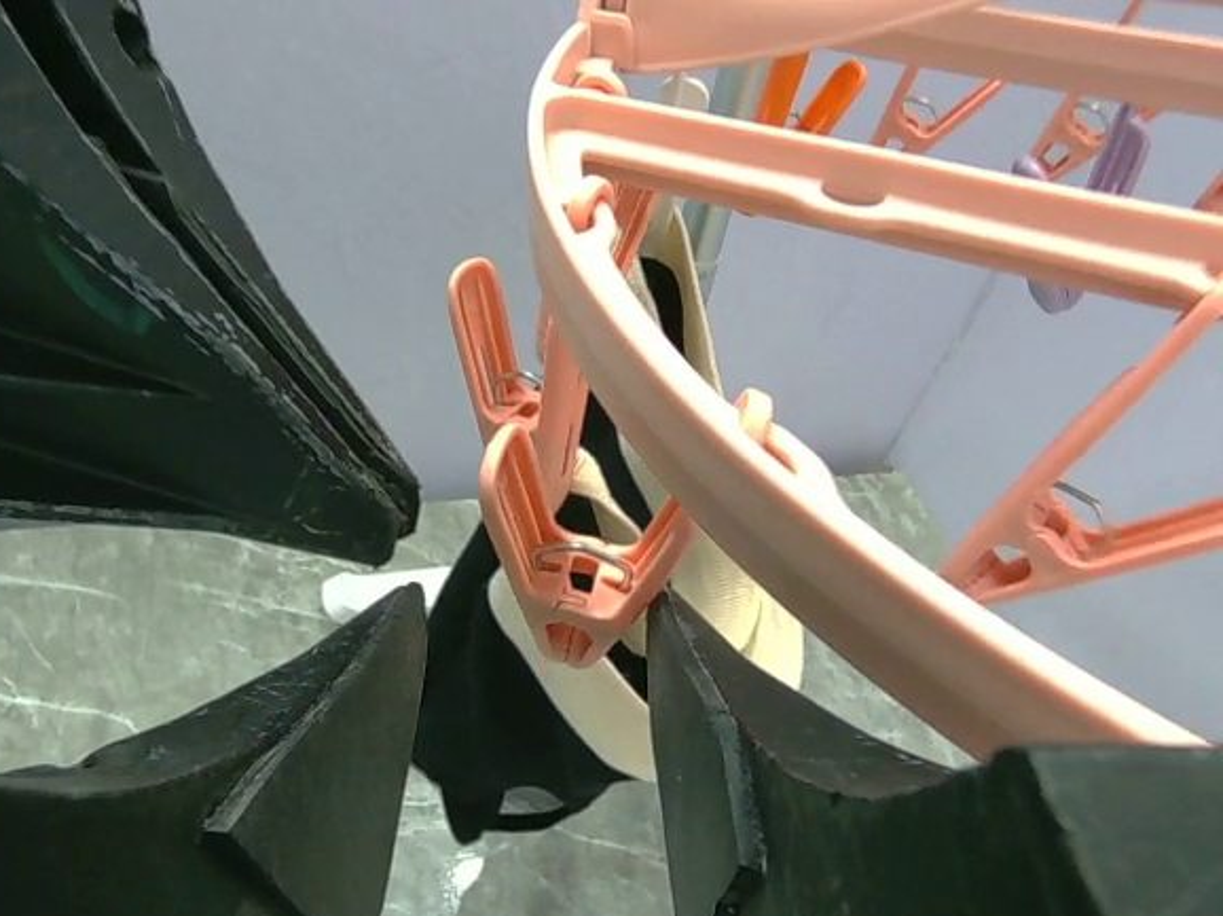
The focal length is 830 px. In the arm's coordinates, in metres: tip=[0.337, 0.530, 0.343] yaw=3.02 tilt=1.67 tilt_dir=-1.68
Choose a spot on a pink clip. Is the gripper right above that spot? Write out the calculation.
Pink clip: at (580, 563)
Spot straight below the gripper: (532, 606)
Gap right in the picture: about 0.009 m
Gap up in the picture: about 0.008 m
Picture right, in the arm's axes = (cos(yaw), sin(yaw)) = (cos(3.02), sin(3.02)) = (-0.993, 0.121)
Picture up, in the arm's axes = (-sin(yaw), cos(yaw)) = (-0.121, -0.993)
Move = gap right * picture right + gap up * picture up = 0.009 * (-0.993, 0.121) + 0.008 * (-0.121, -0.993) = (-0.010, -0.007) m
Goal = tip + move = (0.337, 0.530) + (-0.010, -0.007) = (0.327, 0.523) m
Distance to move = sqrt((-0.010)^2 + (-0.007)^2) = 0.012 m
Lined up (within 0.02 m)? 0.012 < 0.02, so yes
